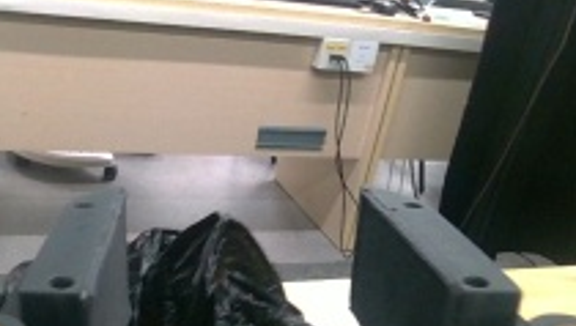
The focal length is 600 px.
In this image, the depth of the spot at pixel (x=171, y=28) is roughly 146 cm.
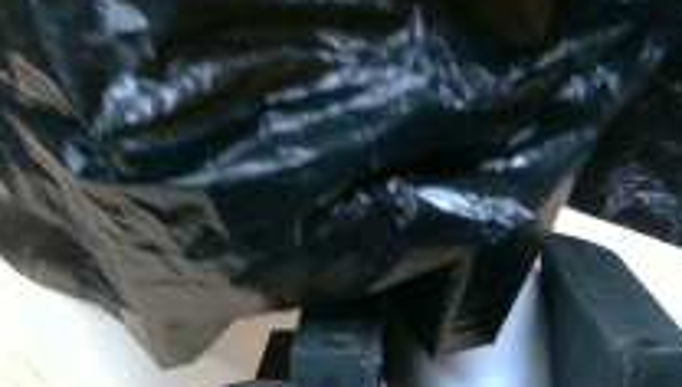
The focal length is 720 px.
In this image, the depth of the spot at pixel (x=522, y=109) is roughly 7 cm.
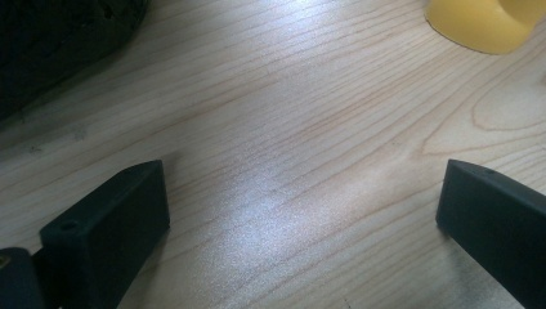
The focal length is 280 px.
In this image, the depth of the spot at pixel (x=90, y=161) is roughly 11 cm.
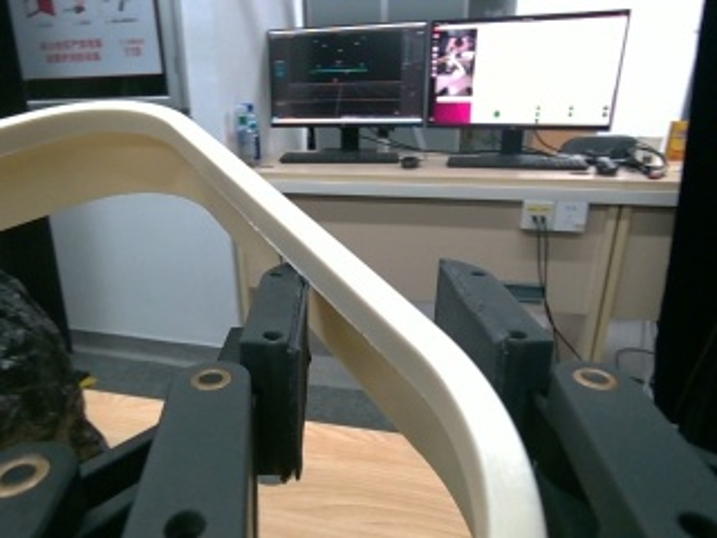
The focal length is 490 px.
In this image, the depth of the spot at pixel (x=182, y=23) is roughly 142 cm.
